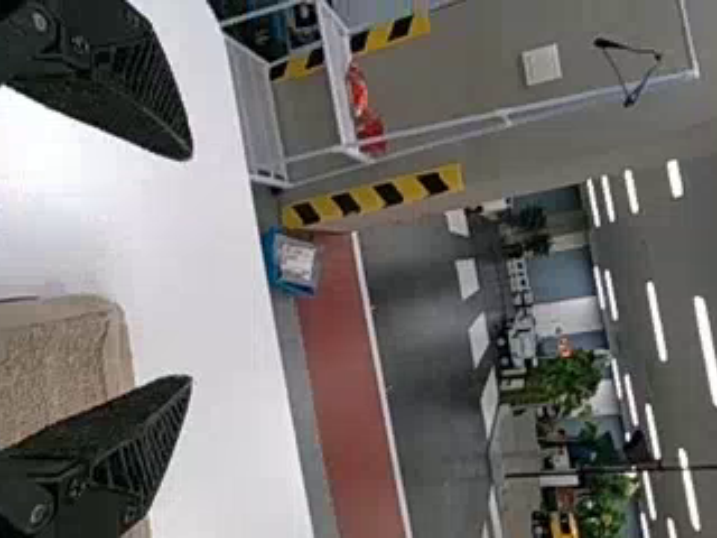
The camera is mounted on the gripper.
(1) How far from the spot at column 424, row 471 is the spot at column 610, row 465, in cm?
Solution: approximately 347.8cm
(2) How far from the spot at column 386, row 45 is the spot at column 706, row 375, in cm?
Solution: approximately 588.7cm
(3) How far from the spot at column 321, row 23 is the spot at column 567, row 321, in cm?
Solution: approximately 1208.1cm
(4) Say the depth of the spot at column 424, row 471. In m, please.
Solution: approximately 3.569m
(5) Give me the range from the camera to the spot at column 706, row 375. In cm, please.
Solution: approximately 561.3cm
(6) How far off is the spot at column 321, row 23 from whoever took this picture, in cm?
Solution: approximately 169.0cm
